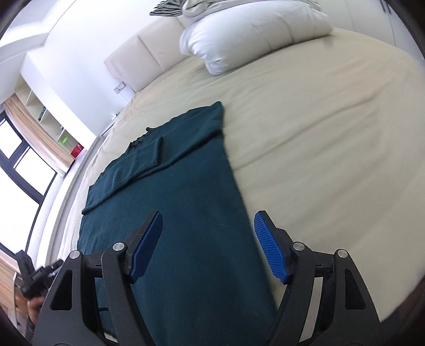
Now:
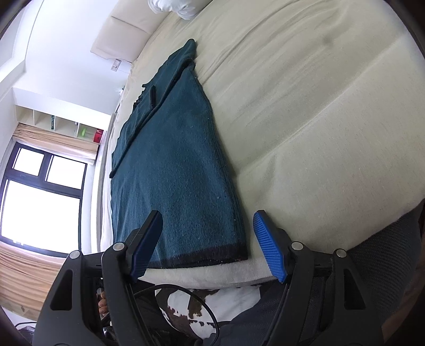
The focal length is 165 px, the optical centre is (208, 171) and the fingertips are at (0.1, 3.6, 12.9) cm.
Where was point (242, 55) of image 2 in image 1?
[291, 157]
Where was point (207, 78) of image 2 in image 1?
[242, 165]
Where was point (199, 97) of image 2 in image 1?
[230, 187]
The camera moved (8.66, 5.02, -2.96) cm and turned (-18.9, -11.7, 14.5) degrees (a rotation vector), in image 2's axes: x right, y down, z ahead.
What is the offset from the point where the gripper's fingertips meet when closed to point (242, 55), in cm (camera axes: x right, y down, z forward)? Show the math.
Same point in image 1: (291, 157)
Lens distortion: large, but it mostly cancels out here
With the camera's turn undone = (291, 157) rotated by (18.9, 11.7, -14.5) degrees = (337, 60)
Shift in x = 337 - 242 = 95 px
Pixels from centre = 337 - 208 = 129 px
Depth = (focal length * move right - pixels from centre * move ahead) / shift = (165 * 8.66 - 129 * (-2.96)) / 95 = (1428.9 - (-381.84)) / 95 = 1810.74 / 95 = 19.1 cm
Right of the camera ~ 4.9 cm
Down from the camera ~ -16.7 cm
Offset = (right, down, depth) - fingertips = (4.9, -16.7, 19.1) - (0.1, 3.6, 12.9) = (4.8, -20.3, 6.2) cm
Between the fingers? no
